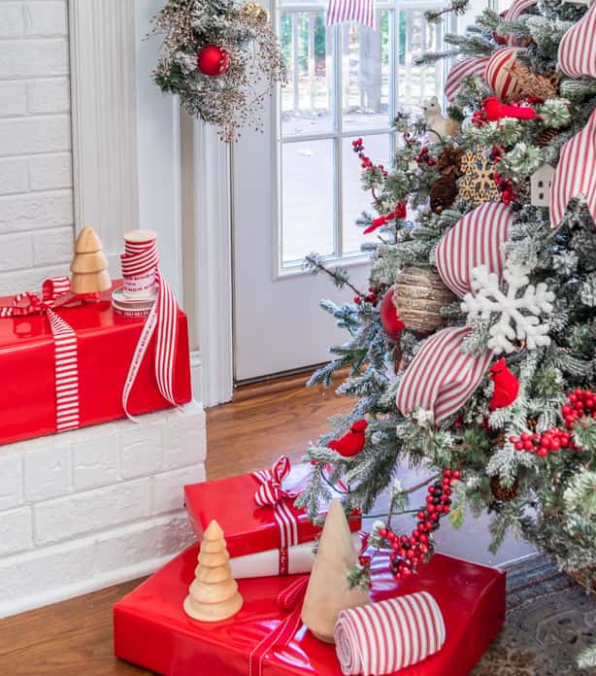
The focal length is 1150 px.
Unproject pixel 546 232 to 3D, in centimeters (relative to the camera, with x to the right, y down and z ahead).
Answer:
(39, -16, 180)

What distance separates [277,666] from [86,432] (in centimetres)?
63

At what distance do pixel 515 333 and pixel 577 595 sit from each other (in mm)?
648

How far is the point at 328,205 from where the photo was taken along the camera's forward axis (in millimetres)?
3328

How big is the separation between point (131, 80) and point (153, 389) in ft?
2.76

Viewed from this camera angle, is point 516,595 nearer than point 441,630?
No

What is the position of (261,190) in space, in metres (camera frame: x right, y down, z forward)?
(-0.10, -0.40, 3.15)

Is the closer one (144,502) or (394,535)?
(394,535)

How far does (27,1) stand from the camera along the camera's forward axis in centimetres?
253

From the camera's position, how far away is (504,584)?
2029mm

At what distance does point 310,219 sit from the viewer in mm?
3303

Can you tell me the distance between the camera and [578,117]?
180cm

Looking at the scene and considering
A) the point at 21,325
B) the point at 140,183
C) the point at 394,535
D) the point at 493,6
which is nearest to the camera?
the point at 394,535

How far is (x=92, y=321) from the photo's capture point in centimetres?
219

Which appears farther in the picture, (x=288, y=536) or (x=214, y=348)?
(x=214, y=348)

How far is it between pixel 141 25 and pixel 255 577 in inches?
52.6

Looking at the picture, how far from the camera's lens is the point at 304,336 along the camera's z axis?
3.36m

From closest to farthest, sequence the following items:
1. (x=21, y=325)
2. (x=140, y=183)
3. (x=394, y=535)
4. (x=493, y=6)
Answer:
1. (x=394, y=535)
2. (x=21, y=325)
3. (x=140, y=183)
4. (x=493, y=6)

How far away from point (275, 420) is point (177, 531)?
811 mm

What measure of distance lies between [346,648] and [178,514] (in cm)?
65

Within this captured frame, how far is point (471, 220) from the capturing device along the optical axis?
1872mm

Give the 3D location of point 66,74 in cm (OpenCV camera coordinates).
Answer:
(-53, -60, 263)

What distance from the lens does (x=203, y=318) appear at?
3.06 m
